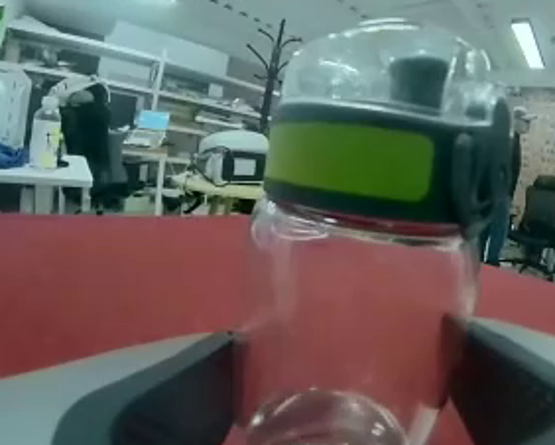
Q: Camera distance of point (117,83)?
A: 333 centimeters
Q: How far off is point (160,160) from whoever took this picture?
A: 297 centimeters
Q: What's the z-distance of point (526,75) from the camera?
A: 304 centimeters
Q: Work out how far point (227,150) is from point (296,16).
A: 365 centimeters
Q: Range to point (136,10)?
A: 382 centimeters
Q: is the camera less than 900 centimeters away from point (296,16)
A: yes
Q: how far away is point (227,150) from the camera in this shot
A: 136 centimeters
